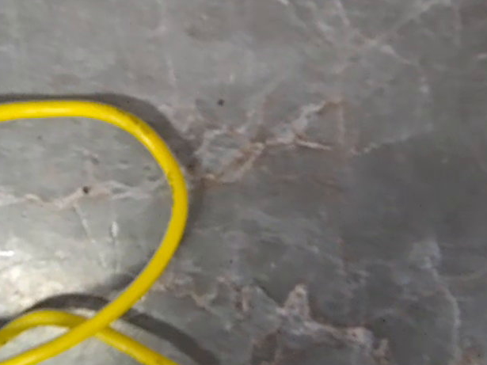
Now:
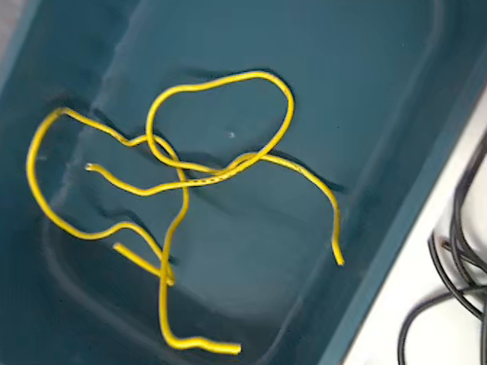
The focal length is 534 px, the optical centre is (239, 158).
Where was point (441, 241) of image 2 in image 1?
out of view
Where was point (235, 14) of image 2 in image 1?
out of view
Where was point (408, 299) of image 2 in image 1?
out of view
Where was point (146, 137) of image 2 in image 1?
out of view
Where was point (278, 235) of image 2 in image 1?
out of view
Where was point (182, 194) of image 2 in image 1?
out of view
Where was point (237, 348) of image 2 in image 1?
out of view
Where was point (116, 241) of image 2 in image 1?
out of view
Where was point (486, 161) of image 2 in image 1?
out of view
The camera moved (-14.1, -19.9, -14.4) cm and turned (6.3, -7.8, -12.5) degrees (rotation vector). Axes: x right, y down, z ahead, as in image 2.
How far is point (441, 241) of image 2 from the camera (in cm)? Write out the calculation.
Match in image 1: out of view, so can't triangulate
Depth ~ 24.1 cm
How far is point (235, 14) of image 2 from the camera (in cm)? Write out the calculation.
Match in image 1: out of view, so can't triangulate
Depth ~ 25.7 cm
